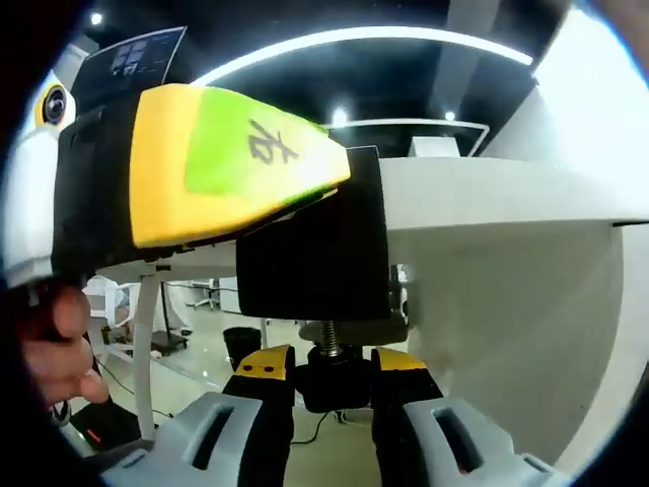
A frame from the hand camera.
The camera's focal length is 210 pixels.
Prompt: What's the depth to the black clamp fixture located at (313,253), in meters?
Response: Roughly 0.062 meters.

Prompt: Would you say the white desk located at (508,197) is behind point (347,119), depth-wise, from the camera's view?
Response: no

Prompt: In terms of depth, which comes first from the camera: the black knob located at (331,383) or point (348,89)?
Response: The black knob located at (331,383), I think.

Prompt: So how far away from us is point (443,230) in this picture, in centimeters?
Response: Approximately 6.7 centimeters.

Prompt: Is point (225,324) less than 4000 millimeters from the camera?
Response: yes

